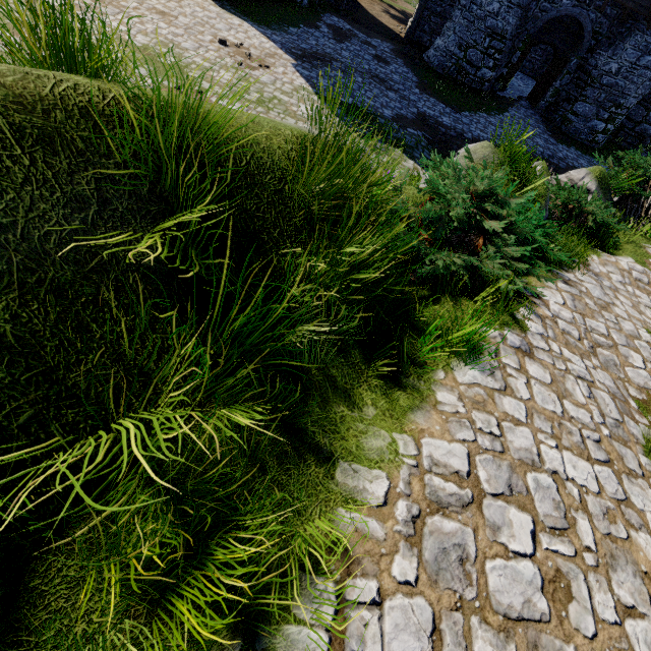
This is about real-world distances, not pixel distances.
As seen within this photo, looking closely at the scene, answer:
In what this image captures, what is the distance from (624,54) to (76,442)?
89.6ft

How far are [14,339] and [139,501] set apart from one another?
1.01 meters

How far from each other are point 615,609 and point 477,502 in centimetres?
108

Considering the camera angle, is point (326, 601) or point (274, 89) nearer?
point (326, 601)

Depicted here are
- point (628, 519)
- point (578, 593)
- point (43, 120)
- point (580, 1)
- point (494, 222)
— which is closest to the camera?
point (43, 120)

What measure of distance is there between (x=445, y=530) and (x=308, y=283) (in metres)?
2.13

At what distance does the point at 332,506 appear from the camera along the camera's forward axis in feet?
6.82

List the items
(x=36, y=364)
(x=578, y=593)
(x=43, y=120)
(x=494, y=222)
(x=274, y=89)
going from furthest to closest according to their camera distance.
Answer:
(x=274, y=89) > (x=494, y=222) > (x=578, y=593) > (x=43, y=120) > (x=36, y=364)

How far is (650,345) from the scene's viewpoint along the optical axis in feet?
16.2

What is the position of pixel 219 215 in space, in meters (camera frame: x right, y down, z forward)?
(-0.83, -0.86, 2.53)

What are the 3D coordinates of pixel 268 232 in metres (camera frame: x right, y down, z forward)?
(-0.49, -0.80, 2.79)

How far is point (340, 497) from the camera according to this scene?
6.97 ft

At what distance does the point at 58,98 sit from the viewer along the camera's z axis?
194 centimetres

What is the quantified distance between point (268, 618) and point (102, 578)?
0.83 metres

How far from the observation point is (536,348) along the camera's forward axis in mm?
3709

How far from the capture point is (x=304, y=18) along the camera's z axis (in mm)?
17438

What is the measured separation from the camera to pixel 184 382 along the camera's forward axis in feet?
6.82

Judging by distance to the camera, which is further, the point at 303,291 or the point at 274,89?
the point at 274,89

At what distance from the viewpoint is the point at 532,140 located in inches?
670

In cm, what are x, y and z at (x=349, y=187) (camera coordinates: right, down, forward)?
(24, -139, 328)

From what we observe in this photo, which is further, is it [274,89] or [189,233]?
[274,89]

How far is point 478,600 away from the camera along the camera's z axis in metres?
1.92

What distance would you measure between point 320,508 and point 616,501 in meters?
2.59
